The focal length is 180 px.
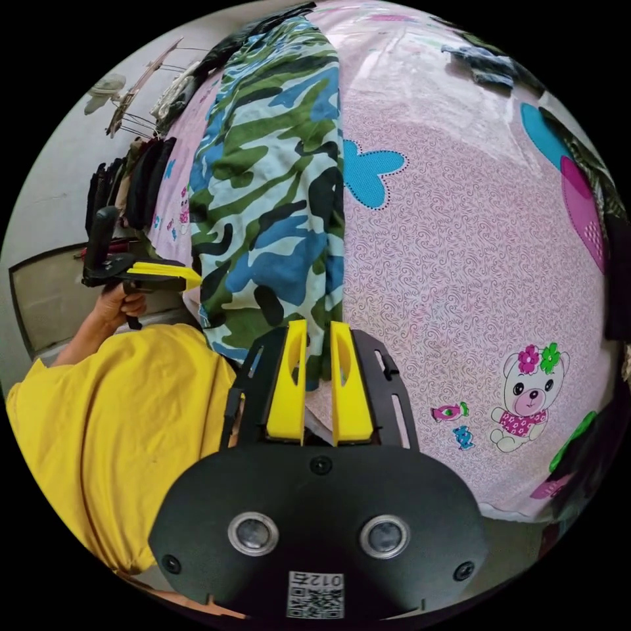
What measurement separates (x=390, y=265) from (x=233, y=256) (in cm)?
20.9

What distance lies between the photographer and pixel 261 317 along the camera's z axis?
9.40 inches

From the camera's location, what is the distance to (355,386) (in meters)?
0.07

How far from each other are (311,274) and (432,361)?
0.518 feet

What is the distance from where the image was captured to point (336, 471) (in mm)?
42

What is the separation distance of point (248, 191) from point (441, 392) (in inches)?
13.74

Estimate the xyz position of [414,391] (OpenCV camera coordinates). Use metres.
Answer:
(0.110, 0.078, 0.183)

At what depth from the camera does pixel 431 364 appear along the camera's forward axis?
17.0cm

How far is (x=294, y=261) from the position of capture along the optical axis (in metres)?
0.20

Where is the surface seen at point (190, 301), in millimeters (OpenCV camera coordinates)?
(-303, -51, 378)

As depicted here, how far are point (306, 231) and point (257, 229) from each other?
7.2cm

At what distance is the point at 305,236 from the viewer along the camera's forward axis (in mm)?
190

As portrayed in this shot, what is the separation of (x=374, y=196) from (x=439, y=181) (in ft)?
0.24

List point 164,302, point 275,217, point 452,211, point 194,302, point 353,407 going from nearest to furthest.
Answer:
point 353,407, point 452,211, point 275,217, point 194,302, point 164,302

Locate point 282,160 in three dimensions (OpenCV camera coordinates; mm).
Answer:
(-45, -208, 180)

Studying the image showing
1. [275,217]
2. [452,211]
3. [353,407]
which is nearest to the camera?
[353,407]

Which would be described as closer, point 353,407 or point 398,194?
point 353,407

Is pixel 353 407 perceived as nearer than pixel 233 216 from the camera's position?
Yes

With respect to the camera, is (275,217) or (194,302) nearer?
(275,217)

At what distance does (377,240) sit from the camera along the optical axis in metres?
0.17

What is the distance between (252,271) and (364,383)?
19.9 cm

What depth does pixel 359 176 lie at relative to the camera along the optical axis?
164mm

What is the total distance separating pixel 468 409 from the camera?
0.507ft
